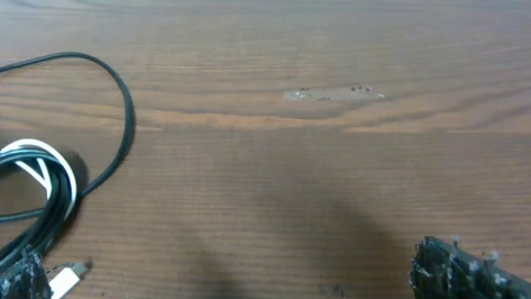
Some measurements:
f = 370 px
Determine the axial distance between the fingertips and the white plug near (x=69, y=278).
84 millimetres
Q: lateral offset of the white plug near (x=69, y=278) from the end effector's fingertips.
Left 86 millimetres
